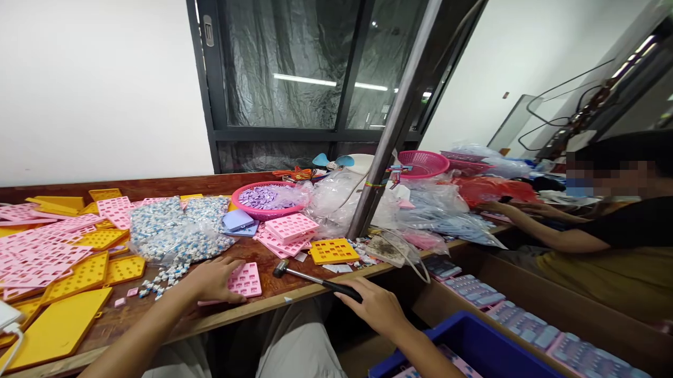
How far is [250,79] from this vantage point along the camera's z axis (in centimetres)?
76.5

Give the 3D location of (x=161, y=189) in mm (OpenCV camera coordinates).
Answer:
(-827, 4, 588)

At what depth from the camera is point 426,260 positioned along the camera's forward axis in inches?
35.08

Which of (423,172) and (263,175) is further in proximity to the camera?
(423,172)

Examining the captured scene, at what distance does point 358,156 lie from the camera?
1042mm

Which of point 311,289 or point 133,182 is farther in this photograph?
point 133,182

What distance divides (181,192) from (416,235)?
1.043 metres

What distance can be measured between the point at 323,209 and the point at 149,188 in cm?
82.4

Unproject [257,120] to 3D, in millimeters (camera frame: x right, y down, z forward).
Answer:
(-421, -510, 857)

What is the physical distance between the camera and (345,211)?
1.902 feet

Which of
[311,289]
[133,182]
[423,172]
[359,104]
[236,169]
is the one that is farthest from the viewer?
[423,172]

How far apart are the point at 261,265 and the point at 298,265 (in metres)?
0.107

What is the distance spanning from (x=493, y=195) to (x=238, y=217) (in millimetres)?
1522

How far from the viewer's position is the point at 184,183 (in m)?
0.640

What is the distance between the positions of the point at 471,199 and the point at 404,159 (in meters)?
0.553

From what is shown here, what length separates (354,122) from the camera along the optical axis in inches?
53.23

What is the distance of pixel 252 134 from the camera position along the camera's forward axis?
0.765 metres

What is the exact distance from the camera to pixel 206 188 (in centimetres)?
71.5

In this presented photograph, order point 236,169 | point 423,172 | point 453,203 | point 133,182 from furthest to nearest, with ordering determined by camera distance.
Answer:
point 423,172, point 453,203, point 236,169, point 133,182

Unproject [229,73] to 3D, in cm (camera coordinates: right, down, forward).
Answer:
(-51.0, -76.9, 71.7)

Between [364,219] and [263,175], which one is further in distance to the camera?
[263,175]

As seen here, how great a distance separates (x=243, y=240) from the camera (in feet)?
1.708

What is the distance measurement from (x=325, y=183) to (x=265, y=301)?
51.3 cm
